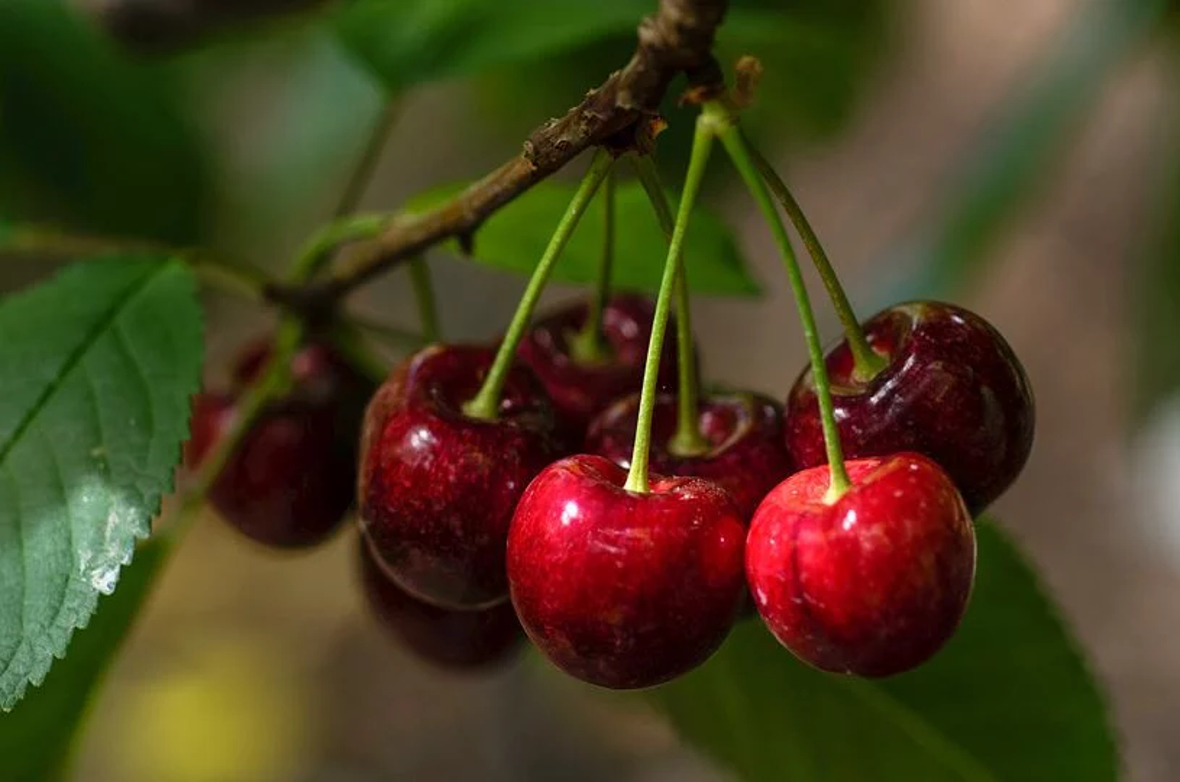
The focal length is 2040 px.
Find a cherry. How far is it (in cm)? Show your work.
Position in the image: (449, 472)
Endpoints: (432, 603), (466, 348)
Span in pixels = √((466 − 432)² + (603 − 348)²) = 257 px
True span ≈ 2.5 cm
Distance from the camera = focal length × true span ÷ span in pixels = 2040 × 2.5 ÷ 257 = 19.8 cm
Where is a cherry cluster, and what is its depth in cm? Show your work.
Position in the image: (646, 482)
Endpoints: (194, 459), (1022, 465)
Span in pixels = √((1022 − 194)² + (465 − 459)²) = 828 px
True span ≈ 7.6 cm
Distance from the camera = focal length × true span ÷ span in pixels = 2040 × 7.6 ÷ 828 = 18.7 cm
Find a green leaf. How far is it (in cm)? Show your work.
Position in the image: (585, 245)
Endpoints: (409, 207), (744, 265)
Span in pixels = √((744 − 409)² + (265 − 207)²) = 340 px
True span ≈ 4.0 cm
Distance from the camera = focal length × true span ÷ span in pixels = 2040 × 4.0 ÷ 340 = 24.0 cm
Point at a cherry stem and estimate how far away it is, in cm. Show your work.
Position in the image: (792, 277)
Endpoints: (720, 103), (847, 488)
Span in pixels = √((847 − 720)² + (488 − 103)²) = 405 px
True span ≈ 3.7 cm
Distance from the camera = focal length × true span ÷ span in pixels = 2040 × 3.7 ÷ 405 = 18.6 cm
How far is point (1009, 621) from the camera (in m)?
0.250
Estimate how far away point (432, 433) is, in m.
0.195
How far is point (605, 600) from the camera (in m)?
0.176
